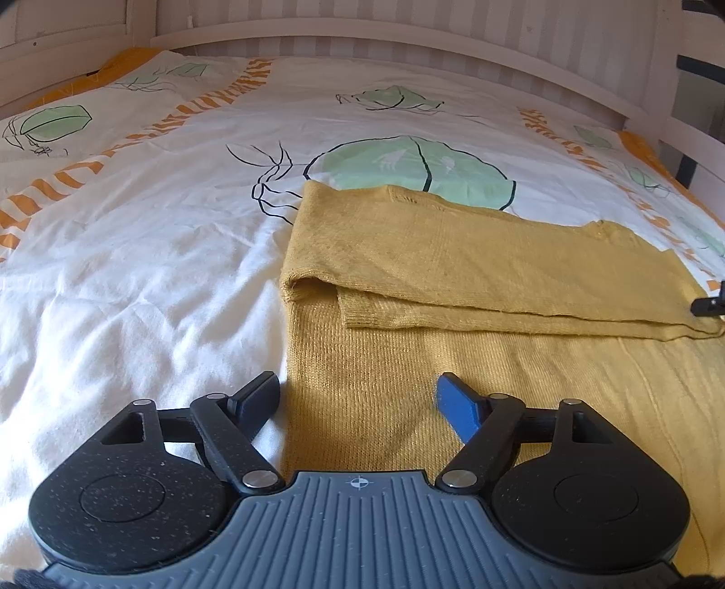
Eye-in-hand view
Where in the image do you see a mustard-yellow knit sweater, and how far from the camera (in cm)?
(475, 291), 19cm
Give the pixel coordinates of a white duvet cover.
(137, 253)
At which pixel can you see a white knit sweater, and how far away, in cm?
I can't spot any white knit sweater.
